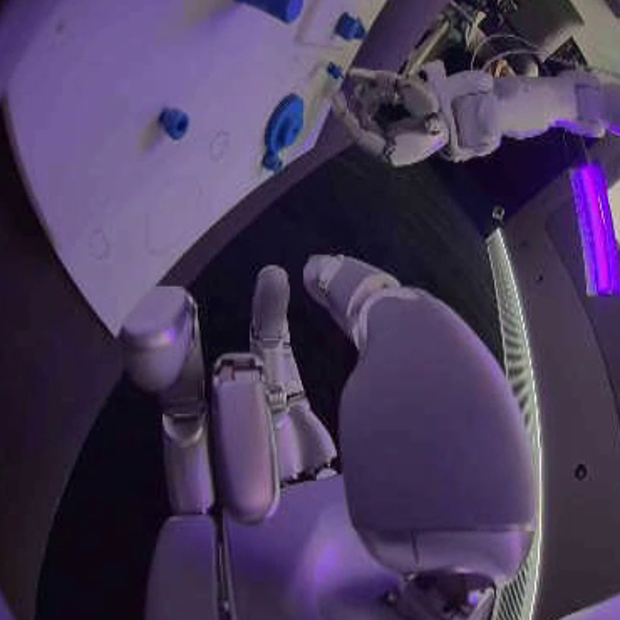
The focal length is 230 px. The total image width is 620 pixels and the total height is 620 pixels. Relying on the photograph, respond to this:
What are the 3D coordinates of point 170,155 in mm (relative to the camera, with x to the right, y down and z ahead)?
(-105, -94, 140)

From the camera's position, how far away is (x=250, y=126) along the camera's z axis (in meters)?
0.20

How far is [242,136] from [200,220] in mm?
83

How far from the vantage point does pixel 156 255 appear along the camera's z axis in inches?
7.52

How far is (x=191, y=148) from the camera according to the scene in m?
0.16

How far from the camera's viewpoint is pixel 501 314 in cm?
194.2

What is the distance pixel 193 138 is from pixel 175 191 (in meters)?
0.04

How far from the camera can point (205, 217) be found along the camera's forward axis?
235mm

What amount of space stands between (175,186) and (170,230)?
39 millimetres

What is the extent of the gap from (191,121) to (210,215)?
0.364 feet

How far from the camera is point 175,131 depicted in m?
0.10

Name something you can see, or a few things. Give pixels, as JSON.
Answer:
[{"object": "board", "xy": [109, 114]}]

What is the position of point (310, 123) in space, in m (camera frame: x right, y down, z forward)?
(-0.005, -0.242, 0.323)

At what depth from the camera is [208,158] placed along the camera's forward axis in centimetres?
18.2

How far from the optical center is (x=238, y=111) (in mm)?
175
